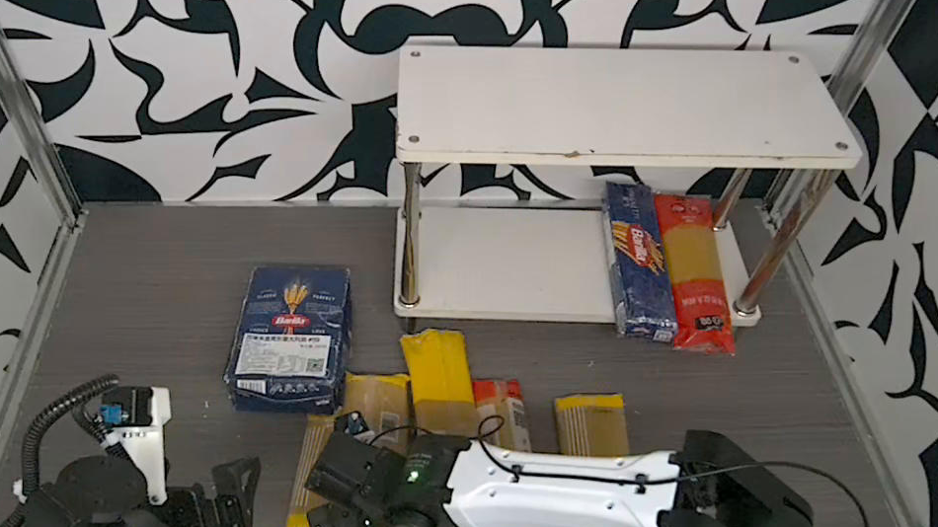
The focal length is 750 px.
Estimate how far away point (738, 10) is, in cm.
102.5
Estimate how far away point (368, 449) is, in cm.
67.0
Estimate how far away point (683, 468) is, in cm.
50.3
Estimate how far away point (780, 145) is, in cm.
80.9
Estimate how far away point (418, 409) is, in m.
0.949
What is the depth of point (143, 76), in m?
1.092
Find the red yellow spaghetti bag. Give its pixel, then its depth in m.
(698, 299), 0.984 m
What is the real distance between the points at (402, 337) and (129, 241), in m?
0.502
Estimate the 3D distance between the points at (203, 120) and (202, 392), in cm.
42.3
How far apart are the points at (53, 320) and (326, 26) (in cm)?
59.4
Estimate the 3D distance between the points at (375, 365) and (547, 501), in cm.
51.2
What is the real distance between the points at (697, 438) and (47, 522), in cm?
42.1
